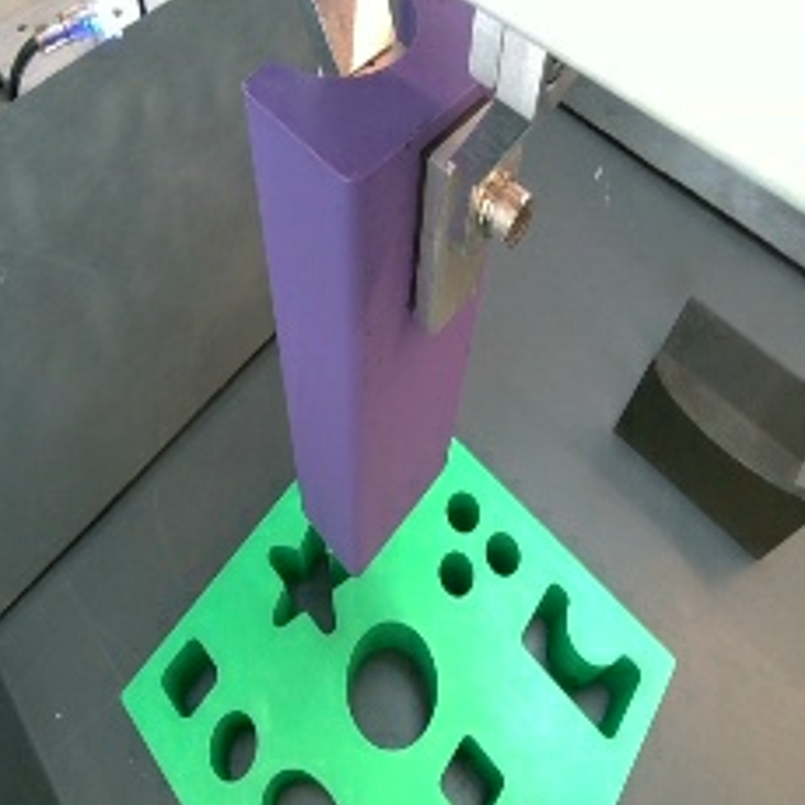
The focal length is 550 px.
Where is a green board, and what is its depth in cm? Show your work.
Location: (617, 733)
Endpoints: (176, 628), (645, 628)
Apparent span = 645 - 176 = 469 px
Physical span ≈ 28.0 cm
Depth = focal length · physical span / apparent span = 550 · 28.0 / 469 = 32.8 cm
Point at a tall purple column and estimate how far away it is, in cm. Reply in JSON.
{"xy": [362, 306], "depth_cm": 13.4}
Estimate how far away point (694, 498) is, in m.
0.408
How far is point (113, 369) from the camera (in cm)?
37.9
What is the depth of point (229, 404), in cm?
45.0
